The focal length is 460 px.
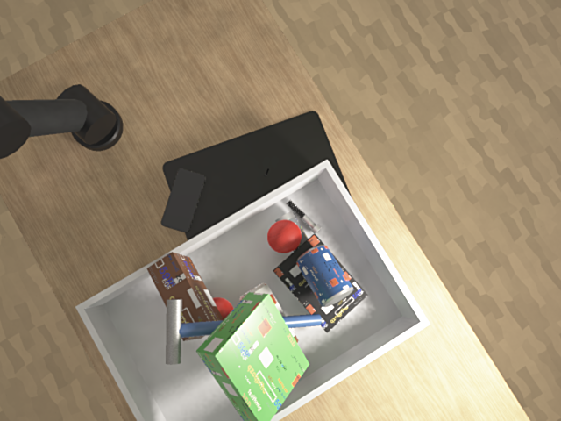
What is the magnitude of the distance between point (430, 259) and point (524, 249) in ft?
1.338

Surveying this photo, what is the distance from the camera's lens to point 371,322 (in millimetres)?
1058

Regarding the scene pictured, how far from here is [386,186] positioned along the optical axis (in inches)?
78.02

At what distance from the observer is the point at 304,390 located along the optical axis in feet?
3.106

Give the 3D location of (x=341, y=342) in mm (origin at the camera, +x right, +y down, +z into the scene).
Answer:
(138, 301, 1047)

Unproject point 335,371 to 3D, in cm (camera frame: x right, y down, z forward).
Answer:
(11.3, 33.4, 95.4)

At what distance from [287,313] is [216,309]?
7.09 inches

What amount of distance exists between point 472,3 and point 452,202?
92.3 centimetres

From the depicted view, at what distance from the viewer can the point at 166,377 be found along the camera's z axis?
1.012m

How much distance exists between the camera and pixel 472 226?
1.984 metres

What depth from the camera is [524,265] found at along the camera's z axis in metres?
1.977

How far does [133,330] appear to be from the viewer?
1.020 m

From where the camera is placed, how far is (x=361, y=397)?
1.041m

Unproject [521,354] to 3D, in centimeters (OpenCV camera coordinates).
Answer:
(99.7, 59.6, 192.8)

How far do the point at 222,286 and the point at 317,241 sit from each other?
0.243 m

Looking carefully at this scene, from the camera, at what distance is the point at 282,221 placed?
982 mm
